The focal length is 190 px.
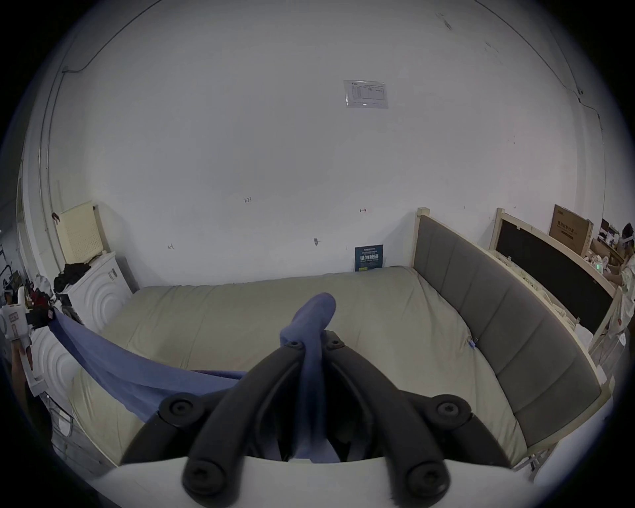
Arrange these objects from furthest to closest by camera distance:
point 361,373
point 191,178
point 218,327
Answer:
point 191,178, point 218,327, point 361,373

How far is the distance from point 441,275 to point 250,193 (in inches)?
41.38

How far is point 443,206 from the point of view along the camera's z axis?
1.00 m

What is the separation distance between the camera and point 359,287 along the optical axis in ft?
3.09

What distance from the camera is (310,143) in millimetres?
847

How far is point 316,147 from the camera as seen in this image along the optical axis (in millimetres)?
856

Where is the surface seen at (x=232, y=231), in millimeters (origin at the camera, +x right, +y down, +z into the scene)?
(-499, -136, 1027)

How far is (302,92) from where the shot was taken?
718 mm

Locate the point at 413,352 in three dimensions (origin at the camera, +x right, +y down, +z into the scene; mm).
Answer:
(339, 345, 548)

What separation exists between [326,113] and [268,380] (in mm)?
1048

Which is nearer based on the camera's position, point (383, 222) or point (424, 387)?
point (424, 387)

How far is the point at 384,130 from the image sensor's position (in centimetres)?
81.8

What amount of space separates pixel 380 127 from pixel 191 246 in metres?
1.33

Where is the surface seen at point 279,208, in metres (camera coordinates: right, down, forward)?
(-0.207, -0.250, 0.988)

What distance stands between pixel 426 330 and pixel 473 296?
225mm

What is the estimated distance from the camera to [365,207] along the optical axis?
1.00 m

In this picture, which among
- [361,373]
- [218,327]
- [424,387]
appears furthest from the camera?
[218,327]

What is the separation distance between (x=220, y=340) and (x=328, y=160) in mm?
992

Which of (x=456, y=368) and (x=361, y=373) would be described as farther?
(x=456, y=368)

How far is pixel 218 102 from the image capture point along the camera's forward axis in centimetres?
69.7

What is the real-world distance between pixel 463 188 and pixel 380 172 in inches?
24.71

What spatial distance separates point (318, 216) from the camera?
101.9 centimetres
